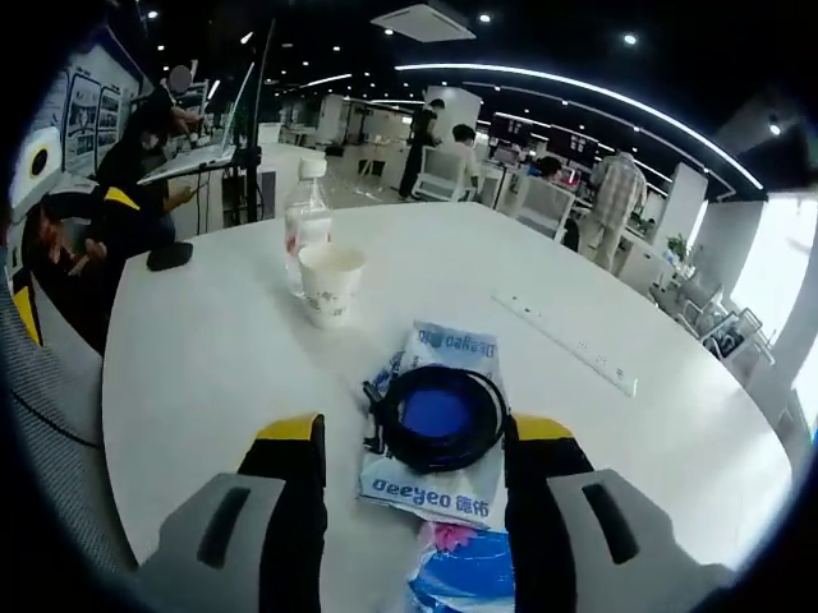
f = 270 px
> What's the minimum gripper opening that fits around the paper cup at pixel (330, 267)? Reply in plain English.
The breadth of the paper cup at pixel (330, 267) is about 59 millimeters.
